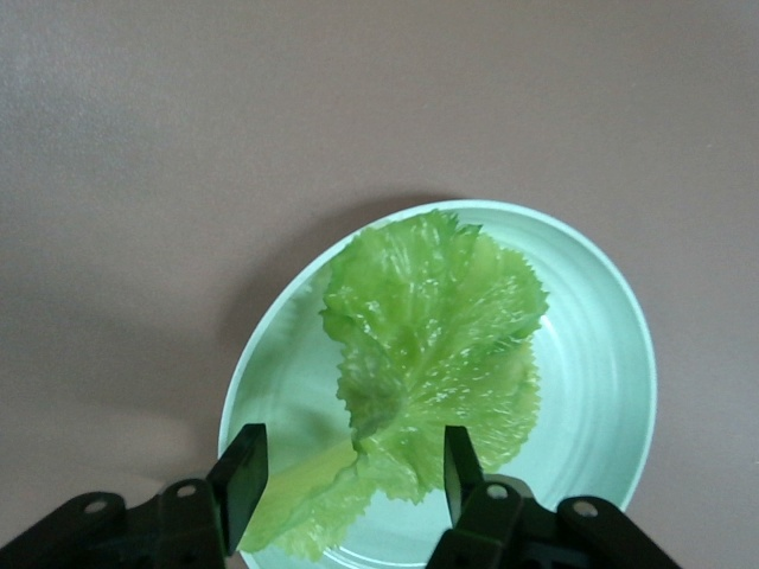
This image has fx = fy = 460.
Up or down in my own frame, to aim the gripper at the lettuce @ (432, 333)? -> up
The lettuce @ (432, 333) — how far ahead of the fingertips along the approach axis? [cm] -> 2.9
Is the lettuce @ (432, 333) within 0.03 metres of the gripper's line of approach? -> no
